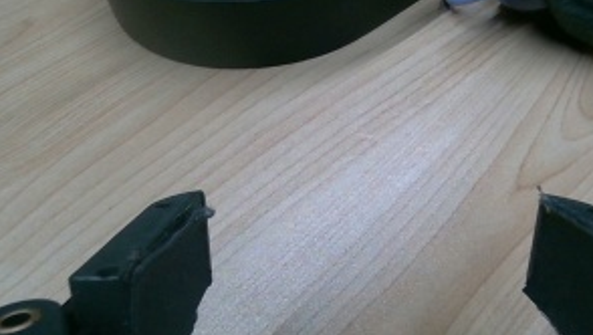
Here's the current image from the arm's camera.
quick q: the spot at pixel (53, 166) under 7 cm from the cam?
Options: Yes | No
No

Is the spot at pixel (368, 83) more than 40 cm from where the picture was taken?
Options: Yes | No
No

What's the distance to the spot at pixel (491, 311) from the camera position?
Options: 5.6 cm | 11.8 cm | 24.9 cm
11.8 cm

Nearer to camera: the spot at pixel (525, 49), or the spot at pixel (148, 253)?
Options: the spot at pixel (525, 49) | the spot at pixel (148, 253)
the spot at pixel (148, 253)

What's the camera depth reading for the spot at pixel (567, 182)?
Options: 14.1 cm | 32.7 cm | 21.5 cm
14.1 cm

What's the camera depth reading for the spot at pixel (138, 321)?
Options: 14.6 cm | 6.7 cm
6.7 cm

